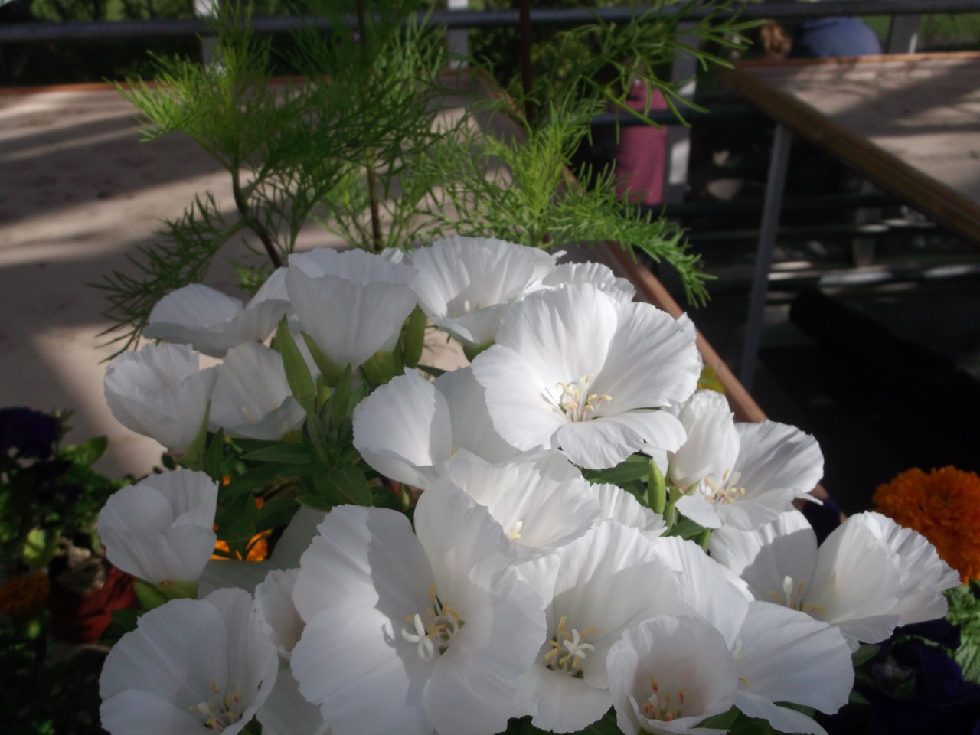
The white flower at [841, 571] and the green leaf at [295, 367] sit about 15 centimeters from each other.
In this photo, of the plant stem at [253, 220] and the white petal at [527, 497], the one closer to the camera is the white petal.
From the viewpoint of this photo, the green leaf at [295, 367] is 34 centimeters away.
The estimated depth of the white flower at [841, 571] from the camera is 33 centimeters.
